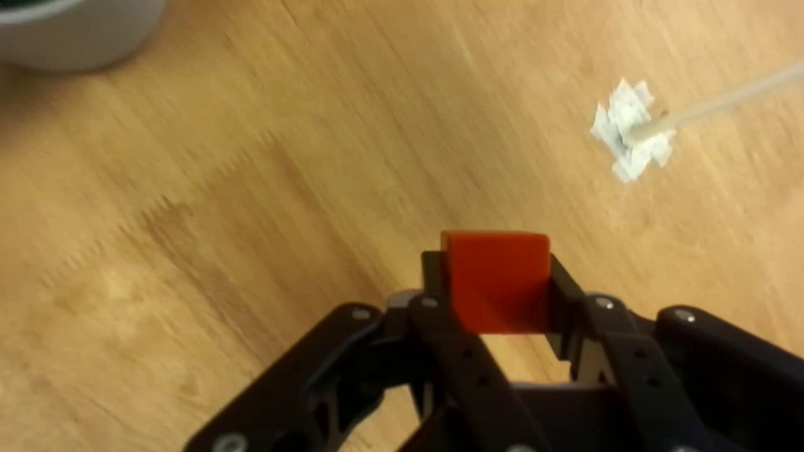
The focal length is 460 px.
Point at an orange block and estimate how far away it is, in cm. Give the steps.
Pixel: (498, 261)
Endpoints: (495, 231), (495, 333)
Apparent size = 333 - 231 = 102 px
True size ≈ 3.3 cm
Depth = focal length × true size / apparent size = 460 × 3.3 / 102 = 14.9 cm
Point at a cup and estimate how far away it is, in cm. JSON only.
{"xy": [63, 35], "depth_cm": 13.1}
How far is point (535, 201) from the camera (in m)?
0.228
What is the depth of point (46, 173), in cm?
17.0
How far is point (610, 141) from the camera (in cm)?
24.0
